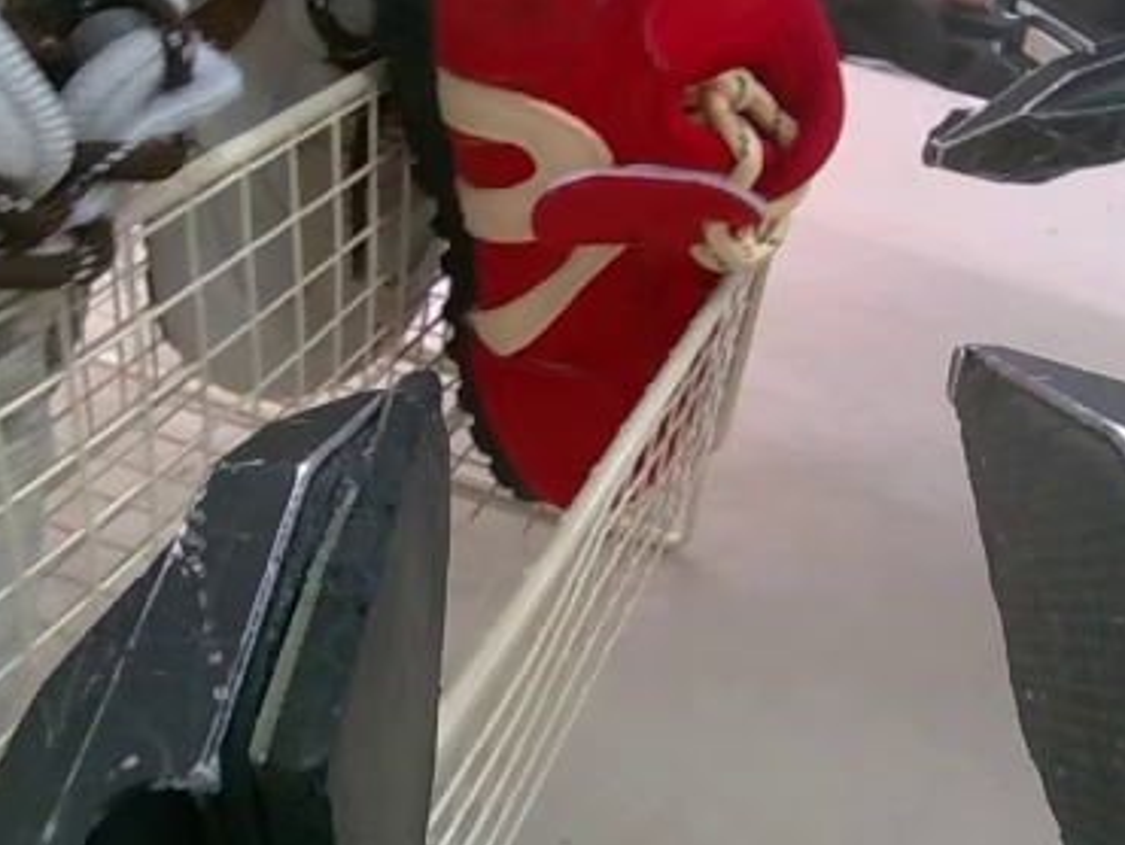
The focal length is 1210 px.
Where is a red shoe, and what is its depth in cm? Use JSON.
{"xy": [603, 28], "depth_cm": 20.3}
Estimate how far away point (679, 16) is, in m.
0.199
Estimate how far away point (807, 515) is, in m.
0.341
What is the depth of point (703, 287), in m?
0.241
